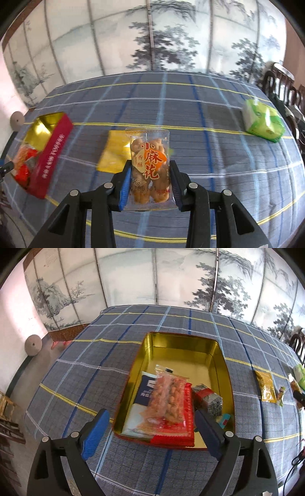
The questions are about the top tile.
Seen from the camera, the yellow packet at (114,152) lies at a depth of 8.1 in.
The z-distance from the camera to the point at (163,47) is 29.2 in.
Subtracting the depth of the point at (103,195) from that of the point at (177,142) gives 6.5 in.
As the crow flies, the yellow packet at (114,152) to the point at (211,195) is 6.9 in.
From the camera, the point at (77,146) is more distant than the point at (211,195) by 6.8 in.
The actual distance between the point at (203,121) and the tin at (51,152) is close to 14.6 in.
Weighing the point at (86,59) against the point at (203,121) for camera distance, the nearer is the point at (203,121).
From the lens, the tin at (51,152) is about 7.8 in away.
